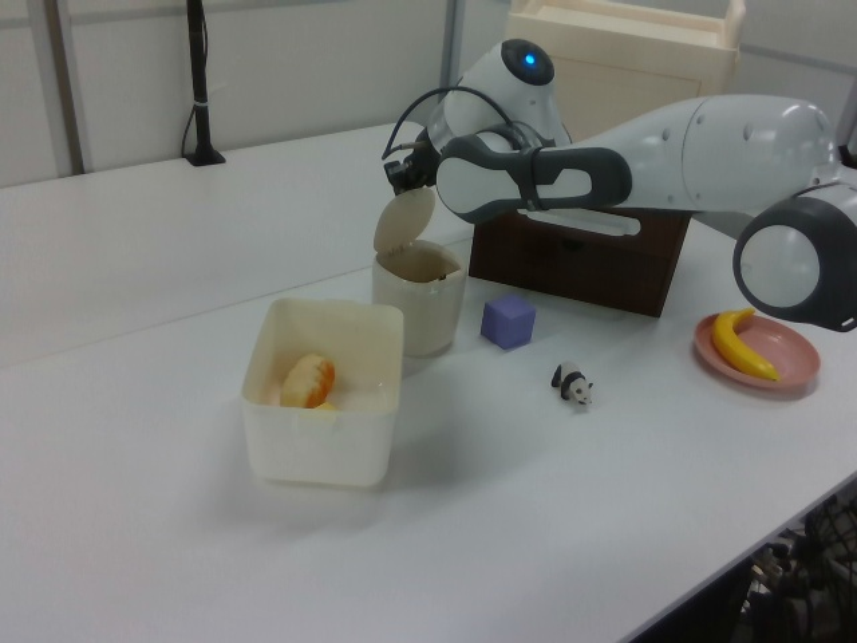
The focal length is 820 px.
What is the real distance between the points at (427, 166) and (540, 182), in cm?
29.0
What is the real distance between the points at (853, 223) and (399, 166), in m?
0.633
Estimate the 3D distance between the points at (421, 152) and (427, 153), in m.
0.015
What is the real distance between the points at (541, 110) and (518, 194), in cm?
13.1
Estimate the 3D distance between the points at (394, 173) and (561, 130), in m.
0.268
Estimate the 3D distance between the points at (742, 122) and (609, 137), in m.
0.130
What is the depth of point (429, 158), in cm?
109.4
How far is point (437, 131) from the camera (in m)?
1.047
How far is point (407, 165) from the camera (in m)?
1.133
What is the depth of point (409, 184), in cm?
118.5
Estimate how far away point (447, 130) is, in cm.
102.8
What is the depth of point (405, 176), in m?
1.193
